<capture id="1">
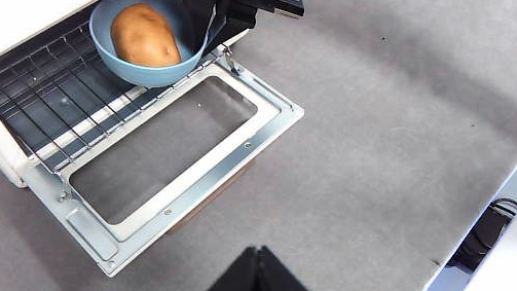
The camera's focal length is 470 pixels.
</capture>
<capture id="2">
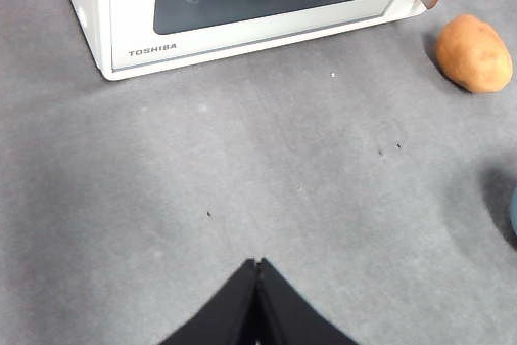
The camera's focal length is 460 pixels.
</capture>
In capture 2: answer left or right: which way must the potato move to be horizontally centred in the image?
left
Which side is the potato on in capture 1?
left
